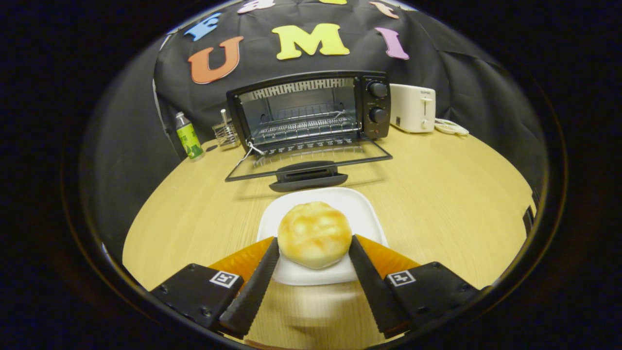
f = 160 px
**Question:** whats closer to the camera the round golden bun at pixel (314, 233) or the door handle at pixel (308, 176)
**Answer:** Should be the round golden bun.

**Question:** whats closer to the camera the white square plate at pixel (340, 199) or the surface at (291, 155)
**Answer:** Should be the white square plate at pixel (340, 199).

**Question:** whats closer to the camera the black toaster oven at pixel (311, 109) or the white pop-up toaster at pixel (413, 108)
**Answer:** Should be the white pop-up toaster.

**Question:** whats closer to the camera the green-labelled bottle at pixel (188, 136) or the surface at (445, 215)
**Answer:** Should be the surface at (445, 215).

**Question:** whats closer to the camera the surface at (265, 113) or the surface at (423, 251)
**Answer:** Should be the surface at (423, 251).

